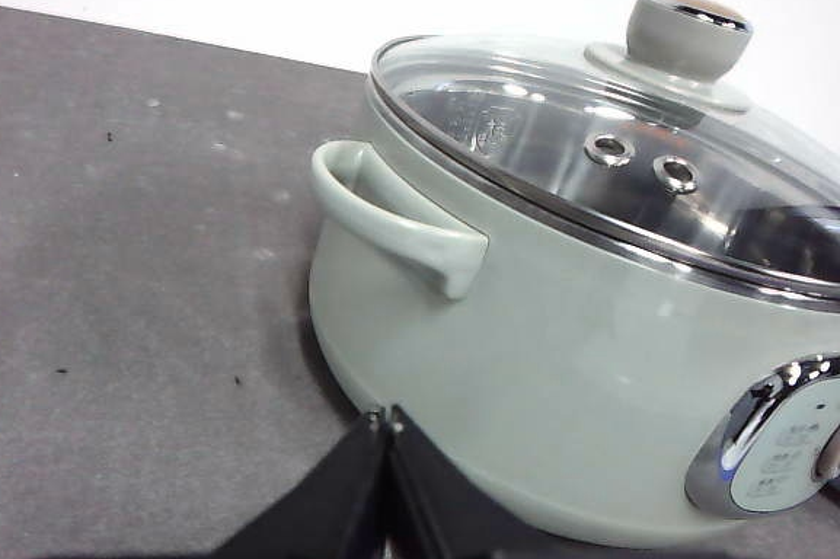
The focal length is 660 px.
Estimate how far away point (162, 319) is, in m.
0.329
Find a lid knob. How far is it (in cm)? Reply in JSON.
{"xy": [683, 34], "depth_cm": 24.7}
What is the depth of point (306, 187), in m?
0.487
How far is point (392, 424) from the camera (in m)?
0.120
